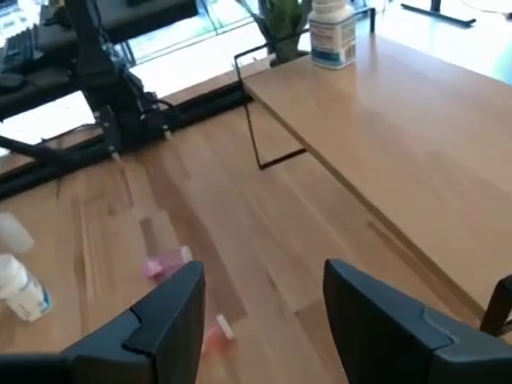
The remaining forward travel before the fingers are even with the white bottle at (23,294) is 27.9 centimetres.
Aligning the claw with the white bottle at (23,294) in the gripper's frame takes 25.8 centimetres left and 19.0 centimetres down.
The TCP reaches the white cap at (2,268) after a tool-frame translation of 27.4 centimetres left, 15.4 centimetres down and 27.7 centimetres forward.
